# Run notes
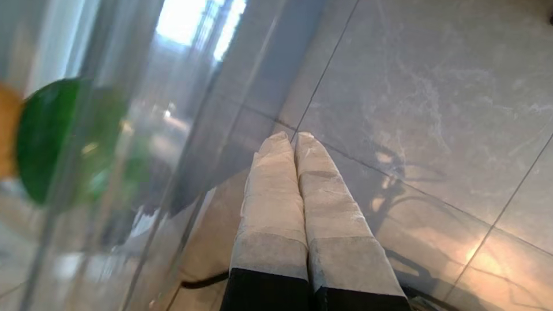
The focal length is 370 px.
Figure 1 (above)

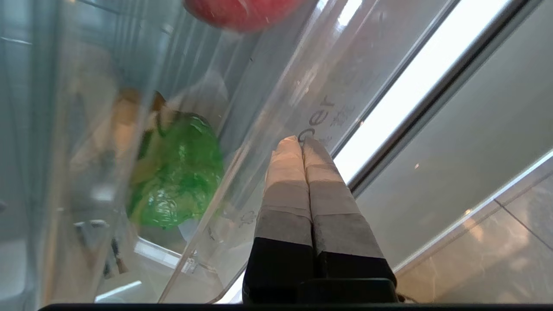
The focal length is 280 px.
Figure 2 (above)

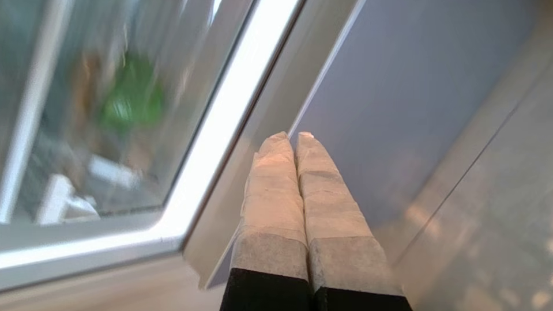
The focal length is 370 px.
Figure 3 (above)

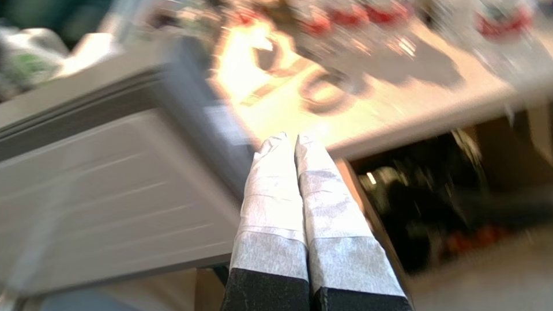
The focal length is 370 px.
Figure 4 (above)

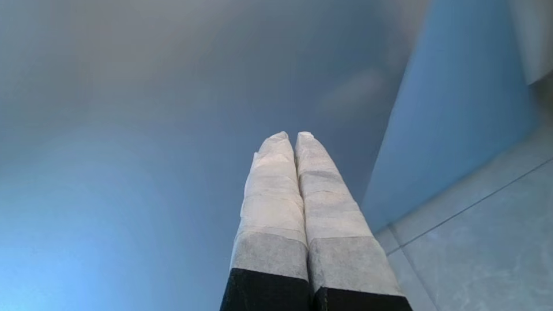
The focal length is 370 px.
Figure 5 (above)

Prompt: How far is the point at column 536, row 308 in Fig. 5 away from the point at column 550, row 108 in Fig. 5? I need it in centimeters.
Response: 52.1

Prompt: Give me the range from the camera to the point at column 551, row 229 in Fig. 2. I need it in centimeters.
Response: 71.4

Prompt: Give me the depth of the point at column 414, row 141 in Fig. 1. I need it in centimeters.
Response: 107.6

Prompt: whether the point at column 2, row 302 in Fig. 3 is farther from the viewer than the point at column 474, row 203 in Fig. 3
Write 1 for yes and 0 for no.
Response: 0

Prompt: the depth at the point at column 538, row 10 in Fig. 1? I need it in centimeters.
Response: 97.8

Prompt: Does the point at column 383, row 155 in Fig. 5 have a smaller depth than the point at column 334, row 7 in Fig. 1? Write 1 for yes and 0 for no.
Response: 1

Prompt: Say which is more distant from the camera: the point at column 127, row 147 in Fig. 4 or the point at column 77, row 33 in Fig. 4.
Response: point at column 77, row 33 in Fig. 4

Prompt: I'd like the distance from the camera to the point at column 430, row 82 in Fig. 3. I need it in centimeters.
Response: 72.5

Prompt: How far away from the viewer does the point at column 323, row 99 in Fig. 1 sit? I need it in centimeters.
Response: 111.1

